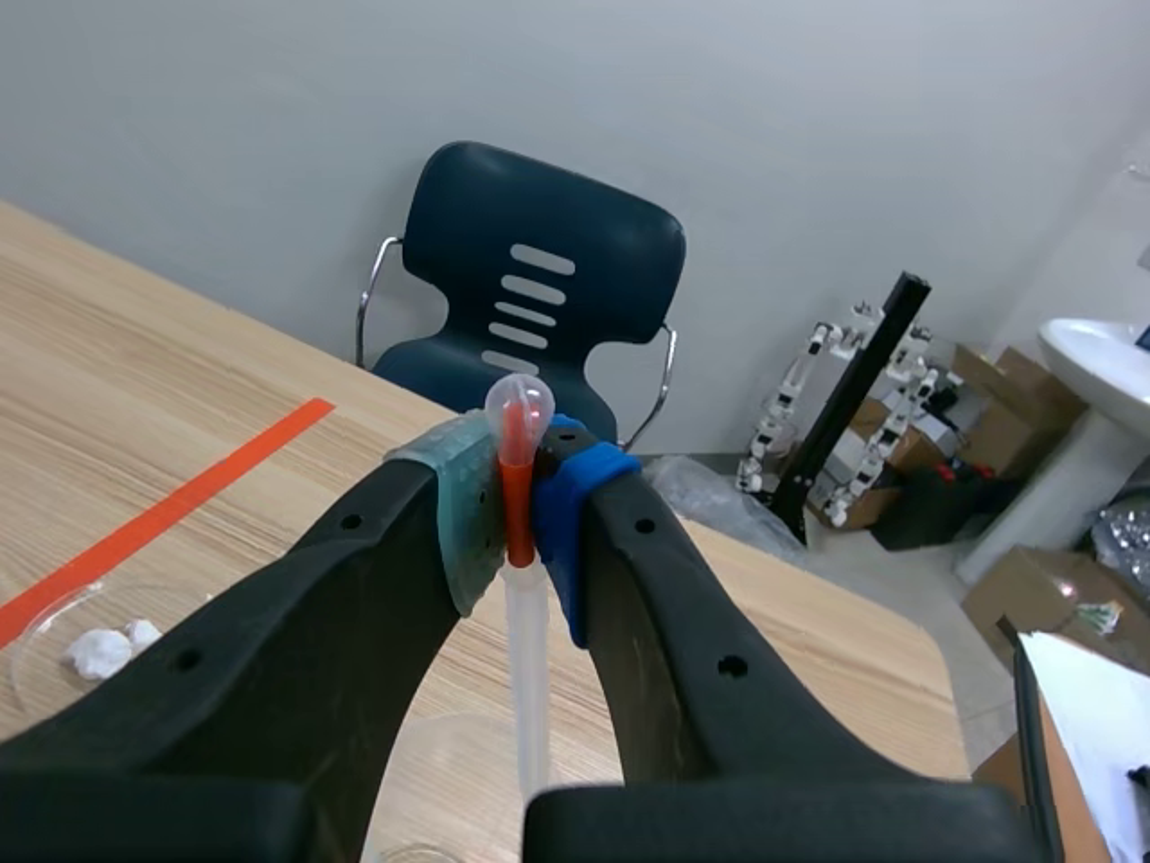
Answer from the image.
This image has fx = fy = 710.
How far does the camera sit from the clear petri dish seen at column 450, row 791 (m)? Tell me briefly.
Roughly 0.347 meters from the viewpoint.
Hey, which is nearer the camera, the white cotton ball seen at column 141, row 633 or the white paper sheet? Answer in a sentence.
The white cotton ball is nearer the lens.
